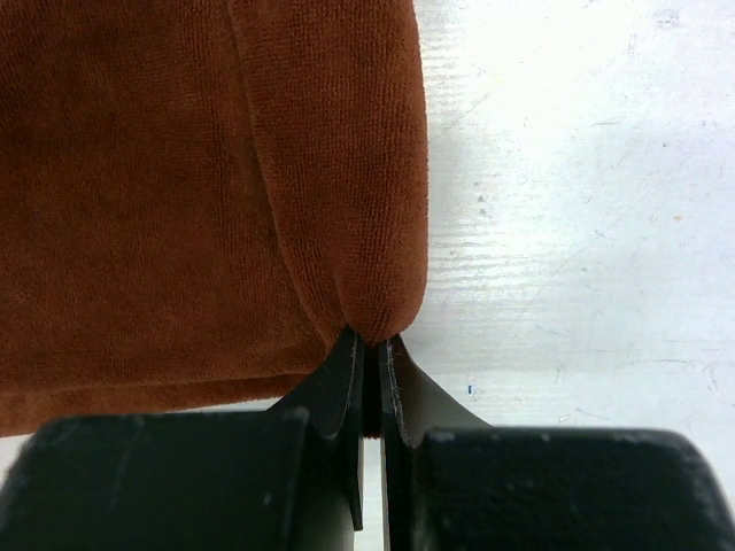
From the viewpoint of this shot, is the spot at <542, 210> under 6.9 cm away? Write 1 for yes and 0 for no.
0
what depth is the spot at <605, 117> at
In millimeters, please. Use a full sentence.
The spot at <605, 117> appears at a camera distance of 154 mm.
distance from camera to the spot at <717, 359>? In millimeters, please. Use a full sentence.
The estimated depth of the spot at <717, 359> from the camera is 183 mm.
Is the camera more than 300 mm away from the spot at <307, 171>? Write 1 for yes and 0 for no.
0
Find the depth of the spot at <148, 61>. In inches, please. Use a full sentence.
Looking through the camera, the spot at <148, 61> is about 5.3 in away.
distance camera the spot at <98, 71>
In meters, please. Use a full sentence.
The range from the camera to the spot at <98, 71> is 0.138 m.
